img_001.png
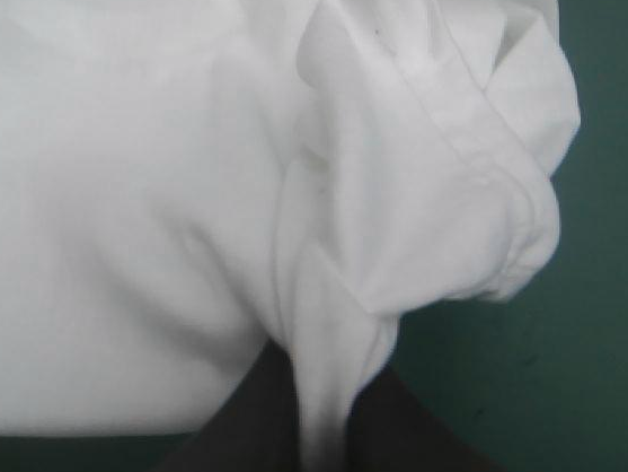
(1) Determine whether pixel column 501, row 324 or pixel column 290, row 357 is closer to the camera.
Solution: pixel column 290, row 357
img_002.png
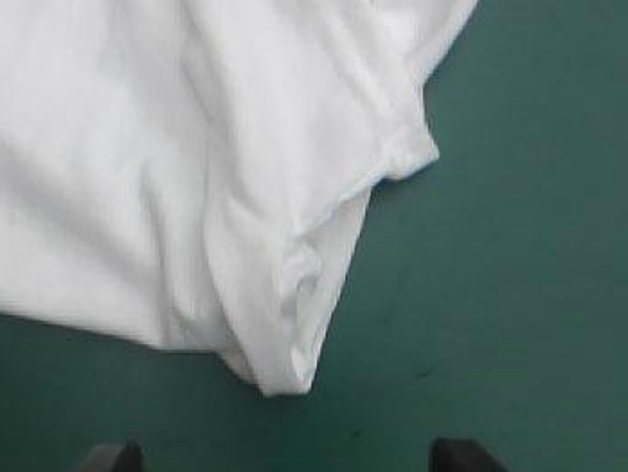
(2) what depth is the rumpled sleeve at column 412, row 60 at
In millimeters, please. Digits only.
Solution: 306
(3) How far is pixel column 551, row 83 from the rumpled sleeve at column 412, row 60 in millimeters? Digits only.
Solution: 52
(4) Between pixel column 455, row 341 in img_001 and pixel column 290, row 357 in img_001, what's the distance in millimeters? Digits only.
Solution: 180
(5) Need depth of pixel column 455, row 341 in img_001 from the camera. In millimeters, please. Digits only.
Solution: 263
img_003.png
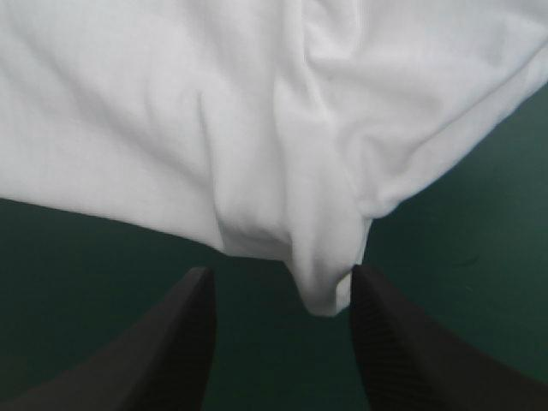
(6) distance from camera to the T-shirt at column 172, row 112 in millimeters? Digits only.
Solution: 171
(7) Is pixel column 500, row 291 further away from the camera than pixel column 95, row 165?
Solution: No.
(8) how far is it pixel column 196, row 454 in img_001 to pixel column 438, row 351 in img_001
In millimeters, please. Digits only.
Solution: 207
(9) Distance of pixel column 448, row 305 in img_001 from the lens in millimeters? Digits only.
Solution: 263
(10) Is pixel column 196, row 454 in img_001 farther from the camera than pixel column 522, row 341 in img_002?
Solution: No.
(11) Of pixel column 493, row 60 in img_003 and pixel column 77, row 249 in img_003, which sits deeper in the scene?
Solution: pixel column 77, row 249 in img_003
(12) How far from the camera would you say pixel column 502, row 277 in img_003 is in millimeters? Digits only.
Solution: 164
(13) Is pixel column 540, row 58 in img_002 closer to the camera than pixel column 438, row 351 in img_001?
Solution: No.
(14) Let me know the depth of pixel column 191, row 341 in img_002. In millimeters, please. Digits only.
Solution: 293
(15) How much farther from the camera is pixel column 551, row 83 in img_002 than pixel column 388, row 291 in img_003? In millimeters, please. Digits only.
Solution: 221
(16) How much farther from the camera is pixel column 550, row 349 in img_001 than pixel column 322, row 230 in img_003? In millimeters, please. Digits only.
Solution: 108
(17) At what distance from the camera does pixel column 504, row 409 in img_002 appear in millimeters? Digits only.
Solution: 305
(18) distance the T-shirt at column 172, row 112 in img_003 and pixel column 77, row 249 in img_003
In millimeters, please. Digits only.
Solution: 93
